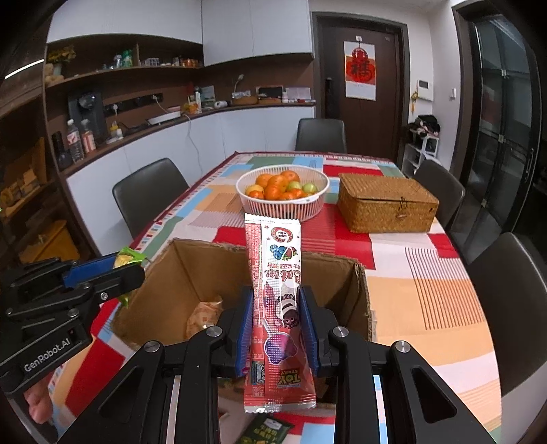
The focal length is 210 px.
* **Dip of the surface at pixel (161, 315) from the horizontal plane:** 89°
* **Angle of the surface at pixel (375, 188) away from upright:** 89°
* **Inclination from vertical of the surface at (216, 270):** 2°
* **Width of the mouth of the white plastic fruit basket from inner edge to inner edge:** 0.251 meters
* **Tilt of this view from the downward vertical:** 56°
